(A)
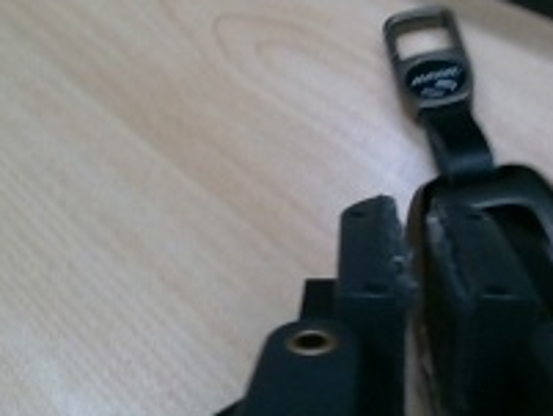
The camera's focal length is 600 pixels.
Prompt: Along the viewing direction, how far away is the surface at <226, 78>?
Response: 18.2 cm

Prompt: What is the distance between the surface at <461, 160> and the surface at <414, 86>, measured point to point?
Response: 4.0 cm

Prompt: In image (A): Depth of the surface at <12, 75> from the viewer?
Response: 20.5 cm

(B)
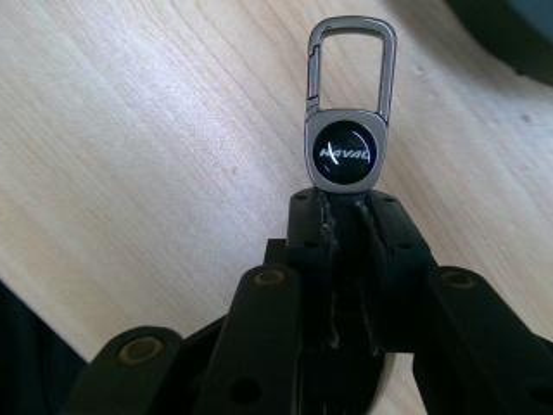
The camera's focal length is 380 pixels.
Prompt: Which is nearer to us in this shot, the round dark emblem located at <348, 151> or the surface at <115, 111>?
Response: the round dark emblem located at <348, 151>

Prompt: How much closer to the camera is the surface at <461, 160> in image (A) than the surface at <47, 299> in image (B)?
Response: 4.3 cm

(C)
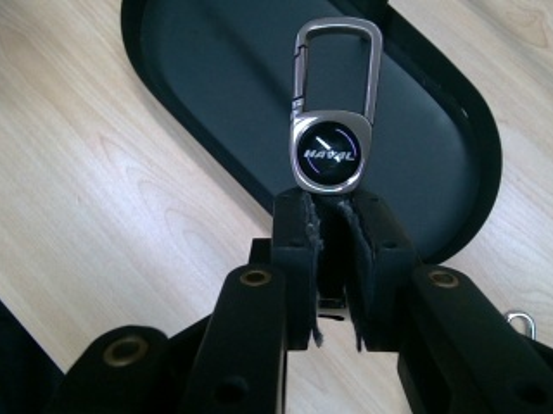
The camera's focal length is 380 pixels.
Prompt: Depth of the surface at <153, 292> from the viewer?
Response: 28.0 cm

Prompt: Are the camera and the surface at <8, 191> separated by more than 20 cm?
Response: yes

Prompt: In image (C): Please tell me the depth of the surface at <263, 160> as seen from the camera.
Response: 27.6 cm

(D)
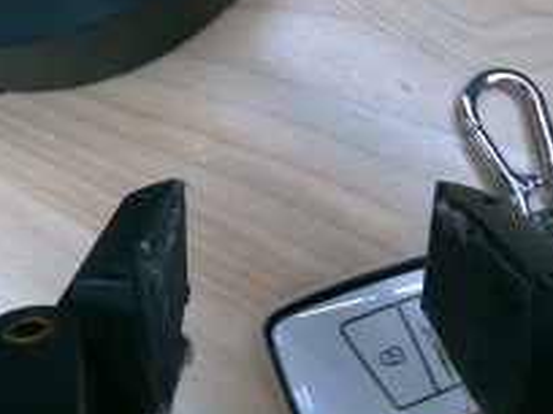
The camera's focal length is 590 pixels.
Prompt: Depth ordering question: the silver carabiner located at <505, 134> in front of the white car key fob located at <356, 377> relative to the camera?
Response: no

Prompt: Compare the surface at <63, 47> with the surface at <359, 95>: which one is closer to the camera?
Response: the surface at <63, 47>

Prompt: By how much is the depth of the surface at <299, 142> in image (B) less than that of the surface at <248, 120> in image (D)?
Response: 2.5 cm

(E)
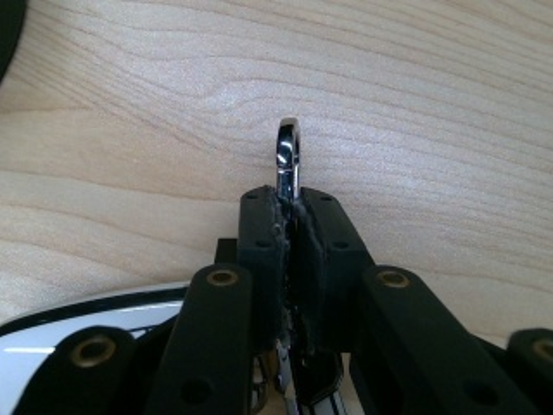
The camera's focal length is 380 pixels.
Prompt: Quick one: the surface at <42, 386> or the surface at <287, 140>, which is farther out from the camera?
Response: the surface at <287, 140>

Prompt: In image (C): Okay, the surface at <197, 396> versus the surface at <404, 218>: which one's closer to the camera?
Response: the surface at <197, 396>

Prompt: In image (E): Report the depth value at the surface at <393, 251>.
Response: 11.5 cm

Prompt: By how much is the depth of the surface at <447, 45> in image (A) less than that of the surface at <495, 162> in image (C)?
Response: 6.8 cm

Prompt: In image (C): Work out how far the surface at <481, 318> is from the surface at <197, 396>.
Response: 4.6 cm

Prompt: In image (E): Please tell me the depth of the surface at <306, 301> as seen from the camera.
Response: 8.3 cm

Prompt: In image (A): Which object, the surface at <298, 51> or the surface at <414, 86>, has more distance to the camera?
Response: the surface at <298, 51>

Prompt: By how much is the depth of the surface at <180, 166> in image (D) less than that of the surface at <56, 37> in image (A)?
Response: 5.6 cm

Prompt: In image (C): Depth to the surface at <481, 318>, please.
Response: 6.1 cm

